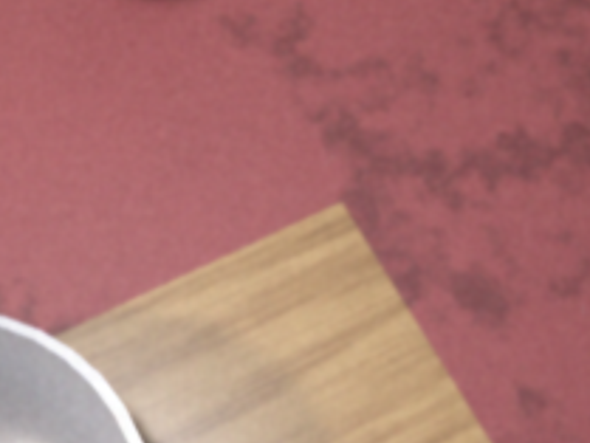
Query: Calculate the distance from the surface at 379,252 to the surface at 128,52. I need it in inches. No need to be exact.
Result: 6 in
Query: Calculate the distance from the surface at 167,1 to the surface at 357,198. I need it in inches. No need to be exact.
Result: 6 in
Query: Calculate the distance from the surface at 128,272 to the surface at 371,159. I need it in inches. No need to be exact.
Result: 5 in
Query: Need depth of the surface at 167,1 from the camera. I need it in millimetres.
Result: 457 mm
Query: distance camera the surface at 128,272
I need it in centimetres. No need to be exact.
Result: 39 cm
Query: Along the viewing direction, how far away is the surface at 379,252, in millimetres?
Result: 405 mm
